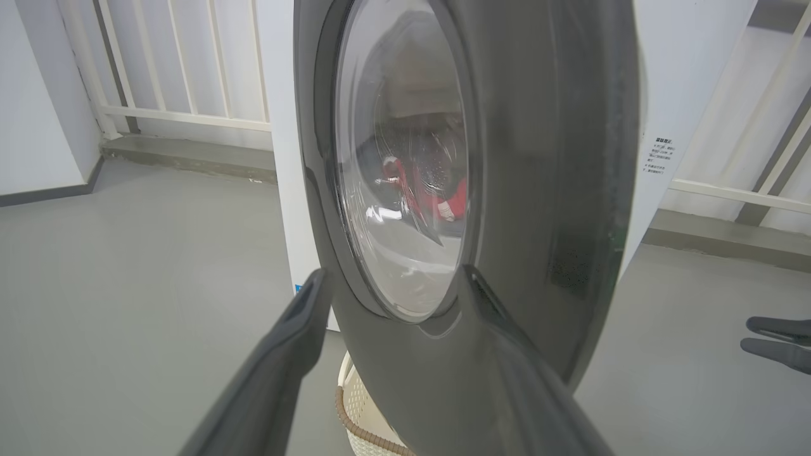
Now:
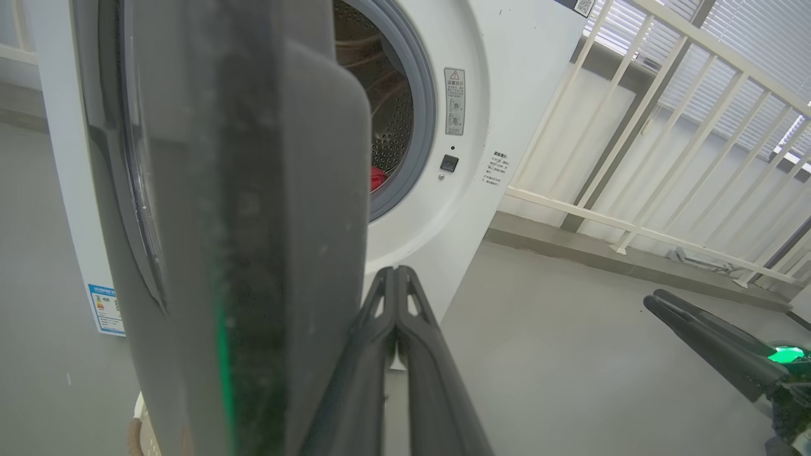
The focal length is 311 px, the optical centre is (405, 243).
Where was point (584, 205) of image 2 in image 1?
[769, 191]
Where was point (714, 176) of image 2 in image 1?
out of view
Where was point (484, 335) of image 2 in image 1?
[642, 345]
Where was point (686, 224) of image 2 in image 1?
out of view
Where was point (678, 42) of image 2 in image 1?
out of view
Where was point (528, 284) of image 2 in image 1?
[696, 290]
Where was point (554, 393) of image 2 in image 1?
[741, 418]
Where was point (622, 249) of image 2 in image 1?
out of view
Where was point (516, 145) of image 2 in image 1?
[682, 129]
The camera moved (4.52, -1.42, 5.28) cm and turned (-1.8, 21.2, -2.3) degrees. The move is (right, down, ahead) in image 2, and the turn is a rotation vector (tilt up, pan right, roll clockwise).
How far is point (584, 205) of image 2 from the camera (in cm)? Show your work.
Match in image 1: (769, 191)
Lens distortion: too large to triangulate
Estimated depth ≈ 143.8 cm
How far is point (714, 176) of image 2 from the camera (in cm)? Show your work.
Match in image 1: out of view, so can't triangulate
Estimated depth ≈ 138.4 cm
